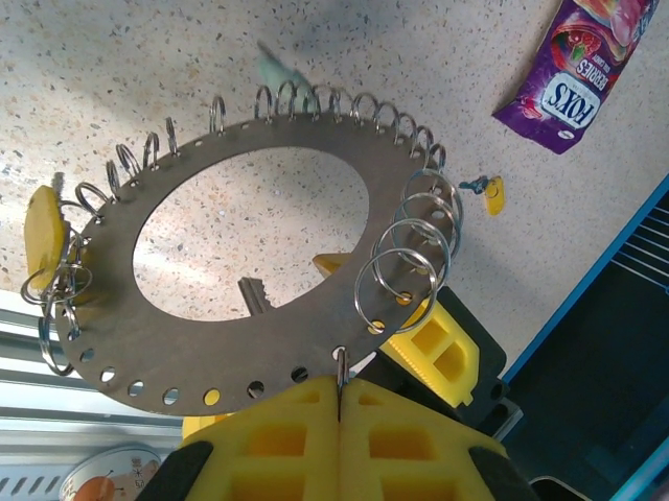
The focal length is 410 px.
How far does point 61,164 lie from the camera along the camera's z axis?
8.43 inches

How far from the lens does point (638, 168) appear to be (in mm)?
559

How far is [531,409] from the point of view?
683mm

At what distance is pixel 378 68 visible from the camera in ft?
0.926

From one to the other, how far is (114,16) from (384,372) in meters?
0.213

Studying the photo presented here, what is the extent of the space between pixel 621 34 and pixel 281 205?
329 mm

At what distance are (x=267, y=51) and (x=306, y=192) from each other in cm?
10.0

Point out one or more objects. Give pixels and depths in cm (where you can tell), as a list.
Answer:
- keyring (199,350)
- table (127,63): 20.8 cm

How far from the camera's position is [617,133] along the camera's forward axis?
19.09 inches

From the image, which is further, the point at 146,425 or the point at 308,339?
the point at 146,425

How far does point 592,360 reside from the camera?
0.654 metres

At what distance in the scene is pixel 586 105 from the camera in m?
0.380

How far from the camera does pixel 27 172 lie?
0.684 ft

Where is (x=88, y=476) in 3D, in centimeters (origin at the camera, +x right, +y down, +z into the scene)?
(-18.5, 17.1, 30.3)

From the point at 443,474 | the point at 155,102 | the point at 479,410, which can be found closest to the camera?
the point at 443,474

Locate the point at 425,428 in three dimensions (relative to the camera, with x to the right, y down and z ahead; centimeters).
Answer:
(1.6, 3.0, 6.9)

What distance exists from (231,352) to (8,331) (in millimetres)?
200

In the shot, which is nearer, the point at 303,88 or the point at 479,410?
the point at 479,410
